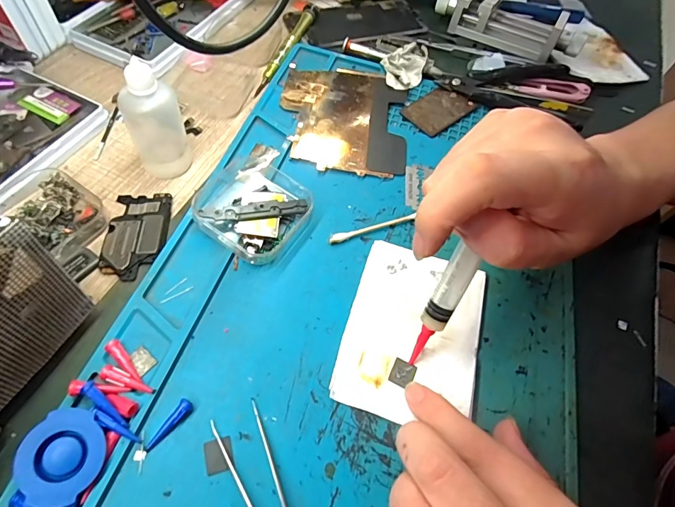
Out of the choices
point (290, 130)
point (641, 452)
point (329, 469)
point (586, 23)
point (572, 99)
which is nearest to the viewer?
point (329, 469)

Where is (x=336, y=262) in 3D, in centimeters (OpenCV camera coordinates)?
(-0.1, 0.5, 25.9)

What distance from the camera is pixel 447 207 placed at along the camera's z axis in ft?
0.52

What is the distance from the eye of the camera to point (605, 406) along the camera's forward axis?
23.2 cm

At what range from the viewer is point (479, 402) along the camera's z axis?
226 mm

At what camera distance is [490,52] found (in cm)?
38.0

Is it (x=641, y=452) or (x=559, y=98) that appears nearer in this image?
(x=641, y=452)

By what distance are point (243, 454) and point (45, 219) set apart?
0.18m

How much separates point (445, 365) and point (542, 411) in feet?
0.18

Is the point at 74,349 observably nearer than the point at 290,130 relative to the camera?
Yes

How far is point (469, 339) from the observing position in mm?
238

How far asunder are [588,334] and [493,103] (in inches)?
7.71

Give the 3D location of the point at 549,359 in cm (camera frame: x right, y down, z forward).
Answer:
(11.9, 5.9, 24.1)

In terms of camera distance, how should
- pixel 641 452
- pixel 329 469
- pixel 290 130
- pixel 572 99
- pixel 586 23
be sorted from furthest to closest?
pixel 586 23 → pixel 572 99 → pixel 290 130 → pixel 641 452 → pixel 329 469

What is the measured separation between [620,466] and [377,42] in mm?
369

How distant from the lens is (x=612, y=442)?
223mm

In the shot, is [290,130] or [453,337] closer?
[453,337]

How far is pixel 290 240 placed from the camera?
0.866ft

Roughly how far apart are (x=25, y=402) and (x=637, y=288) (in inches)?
14.26

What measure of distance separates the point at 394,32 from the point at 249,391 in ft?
1.17

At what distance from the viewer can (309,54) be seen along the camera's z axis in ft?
1.18

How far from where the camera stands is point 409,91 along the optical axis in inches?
13.68

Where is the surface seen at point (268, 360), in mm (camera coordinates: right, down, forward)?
(-38, 57, 224)
